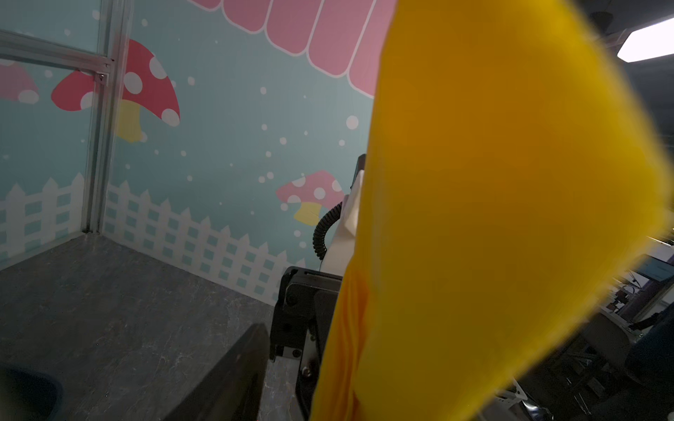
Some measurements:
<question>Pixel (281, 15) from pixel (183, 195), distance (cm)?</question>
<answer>51.0</answer>
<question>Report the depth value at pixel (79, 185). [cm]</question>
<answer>62.4</answer>
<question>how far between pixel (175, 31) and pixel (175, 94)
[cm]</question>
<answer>13.1</answer>
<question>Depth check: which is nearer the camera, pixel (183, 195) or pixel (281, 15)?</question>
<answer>pixel (281, 15)</answer>
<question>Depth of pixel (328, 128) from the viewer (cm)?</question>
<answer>60.5</answer>
